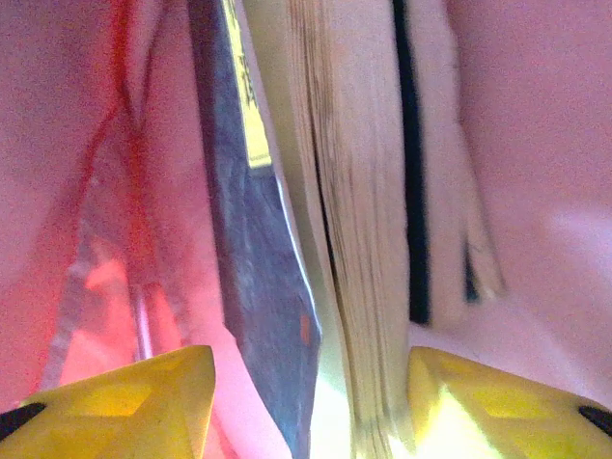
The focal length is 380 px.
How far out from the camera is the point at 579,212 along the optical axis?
10.8 centimetres

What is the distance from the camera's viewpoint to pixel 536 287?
0.399ft

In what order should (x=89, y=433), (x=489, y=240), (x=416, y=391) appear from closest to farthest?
(x=89, y=433)
(x=416, y=391)
(x=489, y=240)

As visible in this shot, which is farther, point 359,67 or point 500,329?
point 500,329

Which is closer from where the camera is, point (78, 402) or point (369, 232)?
point (78, 402)

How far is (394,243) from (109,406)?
2.81 inches

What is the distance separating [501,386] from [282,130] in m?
0.07

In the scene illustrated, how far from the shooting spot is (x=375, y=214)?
0.308ft

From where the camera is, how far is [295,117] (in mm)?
89

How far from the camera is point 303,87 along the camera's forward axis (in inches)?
3.45

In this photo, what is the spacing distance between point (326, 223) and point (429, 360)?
3.8 centimetres

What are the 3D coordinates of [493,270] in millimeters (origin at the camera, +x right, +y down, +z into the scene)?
(65, 14, 131)

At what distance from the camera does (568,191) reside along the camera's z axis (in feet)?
0.36

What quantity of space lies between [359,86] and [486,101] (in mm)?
55

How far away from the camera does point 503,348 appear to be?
13.5 cm

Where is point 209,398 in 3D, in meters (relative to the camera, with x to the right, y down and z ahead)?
(-0.023, 0.041, 0.091)

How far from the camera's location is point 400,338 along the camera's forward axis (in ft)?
0.32
